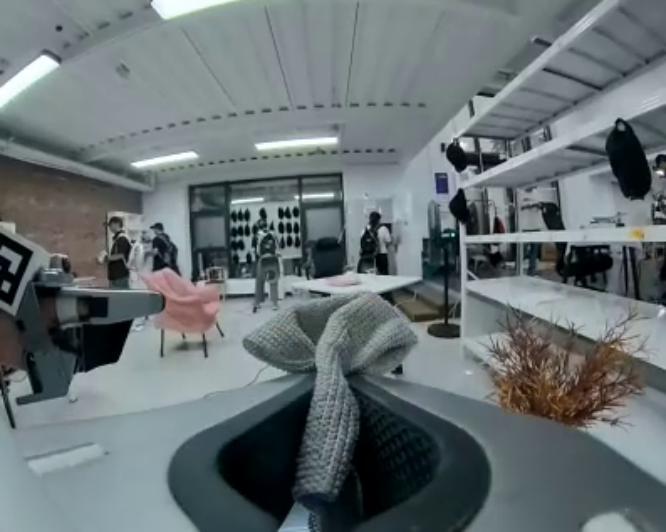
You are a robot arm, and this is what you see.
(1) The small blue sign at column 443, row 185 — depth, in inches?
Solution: around 183.4 inches
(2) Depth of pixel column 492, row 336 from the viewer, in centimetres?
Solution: around 186.9 centimetres
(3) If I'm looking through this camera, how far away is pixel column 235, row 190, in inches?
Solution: around 180.4 inches
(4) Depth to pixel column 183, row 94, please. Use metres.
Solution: around 2.311 metres
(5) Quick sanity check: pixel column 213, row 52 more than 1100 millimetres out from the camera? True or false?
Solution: true
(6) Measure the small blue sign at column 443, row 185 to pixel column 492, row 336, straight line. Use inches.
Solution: around 144.3 inches
